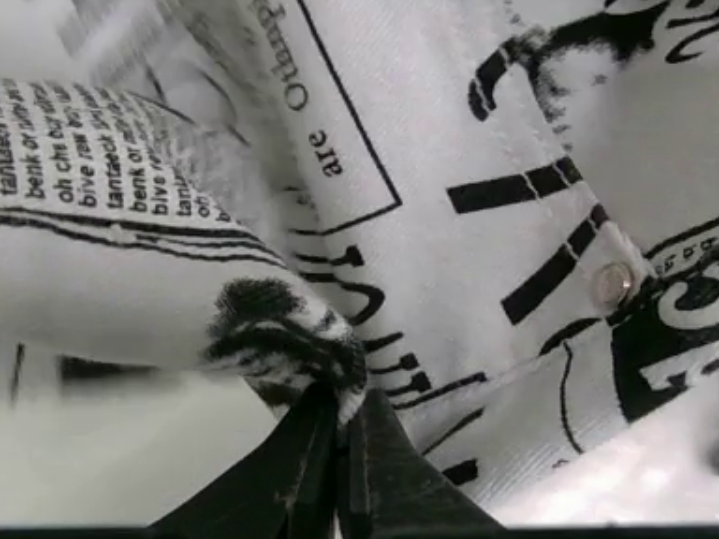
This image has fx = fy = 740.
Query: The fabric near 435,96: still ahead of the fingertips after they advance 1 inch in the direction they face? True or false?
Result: True.
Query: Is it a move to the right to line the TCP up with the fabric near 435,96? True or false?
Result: True.
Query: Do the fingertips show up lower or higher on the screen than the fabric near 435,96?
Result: Lower.
